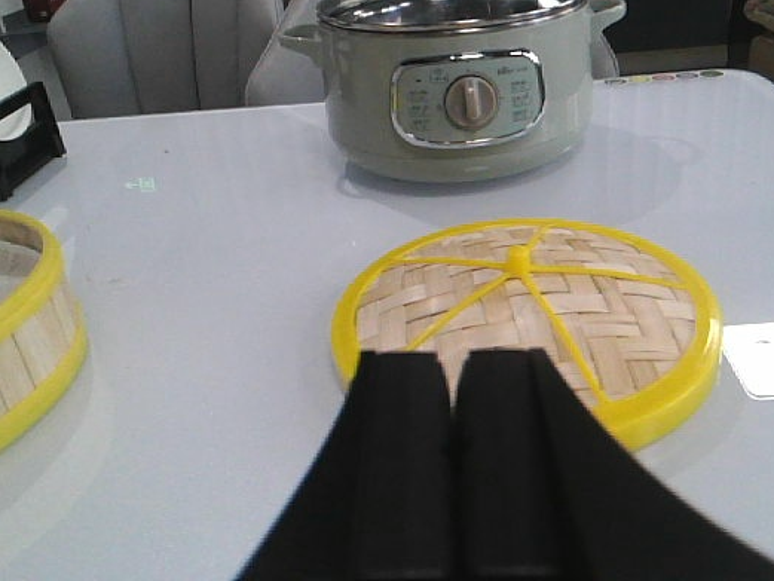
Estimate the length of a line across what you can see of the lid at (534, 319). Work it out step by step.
Physical size ≈ 21.9 cm
Edges: (355, 280), (719, 360)
Size in pixels = √((719 - 355)² + (360 - 280)²) = 373 px
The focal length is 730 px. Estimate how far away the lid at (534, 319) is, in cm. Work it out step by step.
Distance from the camera = focal length · physical size / size in pixels = 730 · 21.9 / 373 = 42.9 cm
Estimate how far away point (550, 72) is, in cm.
58.7
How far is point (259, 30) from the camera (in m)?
1.427
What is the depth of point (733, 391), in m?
0.381
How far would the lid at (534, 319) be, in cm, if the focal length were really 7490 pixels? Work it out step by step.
Distance from the camera = focal length · physical size / size in pixels = 7490 · 21.9 / 373 = 439.8 cm
